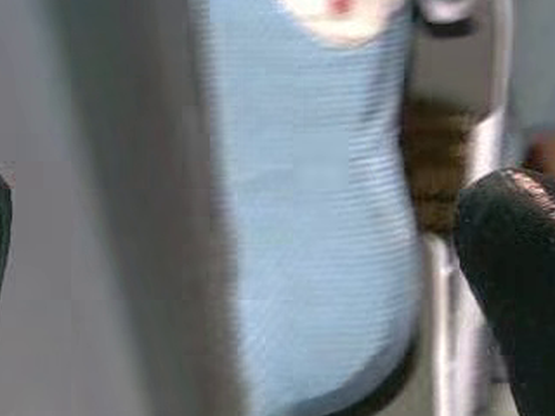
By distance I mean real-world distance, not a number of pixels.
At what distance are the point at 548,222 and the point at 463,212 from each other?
0.022 metres

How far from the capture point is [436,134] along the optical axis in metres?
0.615

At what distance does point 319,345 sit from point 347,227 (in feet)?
0.284

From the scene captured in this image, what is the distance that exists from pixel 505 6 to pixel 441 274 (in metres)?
0.232

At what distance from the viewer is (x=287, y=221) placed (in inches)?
20.34

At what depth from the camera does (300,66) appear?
1.737 ft

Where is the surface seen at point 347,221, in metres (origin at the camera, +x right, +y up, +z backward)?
(0.050, -0.009, -0.527)

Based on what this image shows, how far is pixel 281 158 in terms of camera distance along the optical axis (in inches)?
20.46

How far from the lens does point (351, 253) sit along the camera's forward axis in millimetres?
525

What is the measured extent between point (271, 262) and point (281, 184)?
5.7 centimetres

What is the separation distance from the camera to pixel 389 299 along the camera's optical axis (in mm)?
543

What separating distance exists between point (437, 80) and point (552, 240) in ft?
1.733

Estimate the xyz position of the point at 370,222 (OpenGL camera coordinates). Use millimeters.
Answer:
(67, -10, -536)

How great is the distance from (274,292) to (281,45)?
0.184 metres

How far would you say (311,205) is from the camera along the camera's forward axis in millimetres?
519

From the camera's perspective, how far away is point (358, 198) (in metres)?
0.533

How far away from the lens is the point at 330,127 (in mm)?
528

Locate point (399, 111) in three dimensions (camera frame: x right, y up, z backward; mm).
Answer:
(97, 79, -581)
